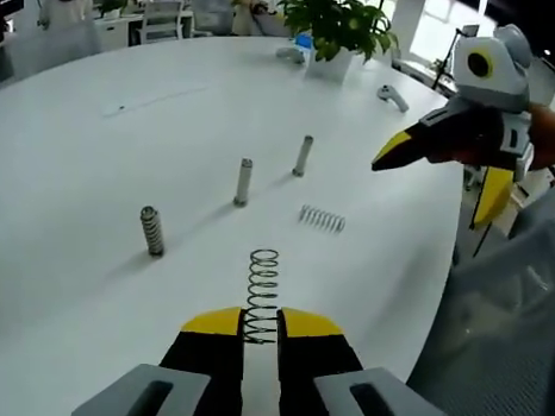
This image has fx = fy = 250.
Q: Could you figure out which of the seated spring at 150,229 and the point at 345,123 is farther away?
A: point at 345,123
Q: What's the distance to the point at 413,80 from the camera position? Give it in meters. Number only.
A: 1.446
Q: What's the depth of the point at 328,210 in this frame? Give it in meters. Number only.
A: 0.307
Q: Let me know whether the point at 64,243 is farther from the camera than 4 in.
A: Yes
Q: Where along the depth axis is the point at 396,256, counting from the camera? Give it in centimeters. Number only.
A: 27.7
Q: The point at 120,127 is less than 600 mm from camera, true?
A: Yes
